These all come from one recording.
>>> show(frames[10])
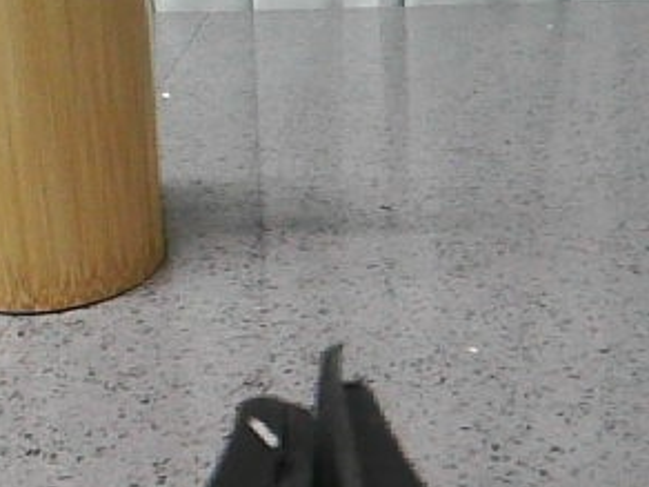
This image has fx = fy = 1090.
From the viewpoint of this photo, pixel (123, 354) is 33.7 centimeters away.
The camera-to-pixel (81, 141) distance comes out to 34.3 centimeters.
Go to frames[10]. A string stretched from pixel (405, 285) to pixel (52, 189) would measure 12.1 centimeters.
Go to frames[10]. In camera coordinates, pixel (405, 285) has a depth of 37.3 centimeters.
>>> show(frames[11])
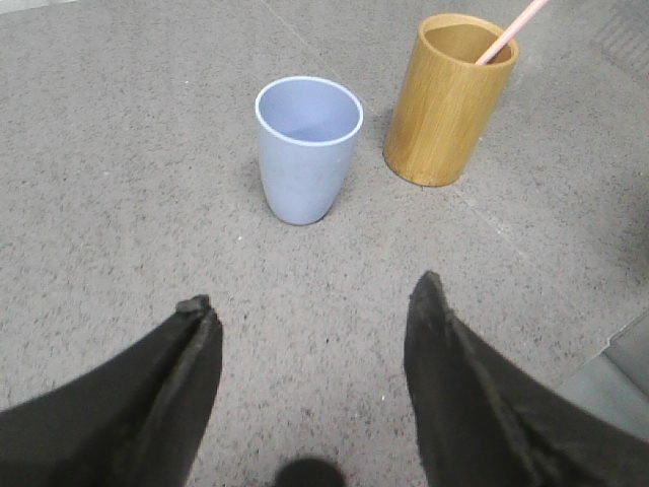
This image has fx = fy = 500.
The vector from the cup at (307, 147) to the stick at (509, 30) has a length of 20.2 centimeters.
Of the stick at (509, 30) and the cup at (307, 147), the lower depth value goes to the cup.
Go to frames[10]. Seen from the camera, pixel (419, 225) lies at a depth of 41.8 centimeters.
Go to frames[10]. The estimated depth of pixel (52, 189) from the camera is 34.5 centimeters.
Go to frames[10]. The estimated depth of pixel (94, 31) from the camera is 33.3 centimeters.
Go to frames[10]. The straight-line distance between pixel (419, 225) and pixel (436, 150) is 8.5 centimeters.
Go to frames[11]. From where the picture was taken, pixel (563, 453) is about 6.4 centimeters away.
